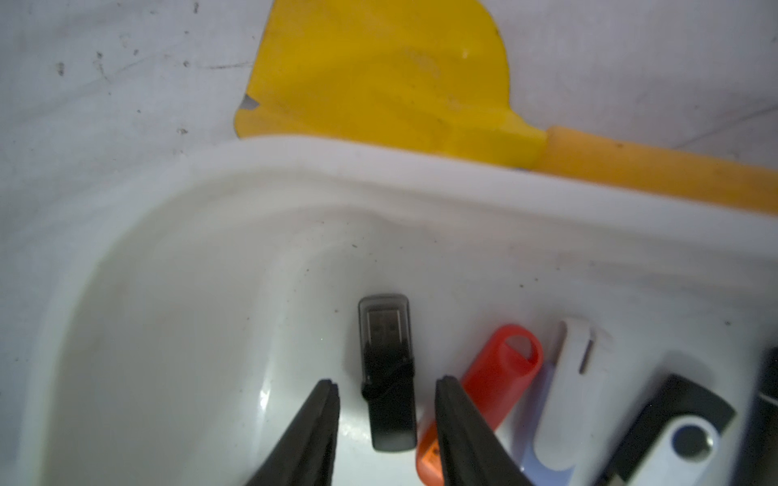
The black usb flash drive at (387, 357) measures 2 centimetres across.
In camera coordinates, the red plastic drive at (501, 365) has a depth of 9 centimetres.
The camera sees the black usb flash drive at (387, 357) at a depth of 10 centimetres.
